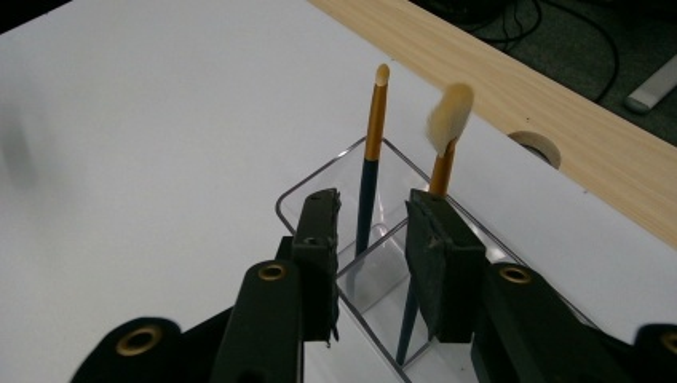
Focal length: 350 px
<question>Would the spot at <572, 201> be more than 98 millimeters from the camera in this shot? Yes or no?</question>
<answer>Yes</answer>
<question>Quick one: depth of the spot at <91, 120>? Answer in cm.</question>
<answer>About 35.2 centimeters from the camera.</answer>
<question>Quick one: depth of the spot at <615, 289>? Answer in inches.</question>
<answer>It's about 8.3 inches away.</answer>
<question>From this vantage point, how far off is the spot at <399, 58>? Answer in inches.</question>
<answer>The camera is 14.5 inches from the spot at <399, 58>.</answer>
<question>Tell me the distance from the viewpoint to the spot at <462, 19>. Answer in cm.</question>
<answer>134.8 centimeters, roughly.</answer>
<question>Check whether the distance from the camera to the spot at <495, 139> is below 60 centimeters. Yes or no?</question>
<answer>Yes</answer>
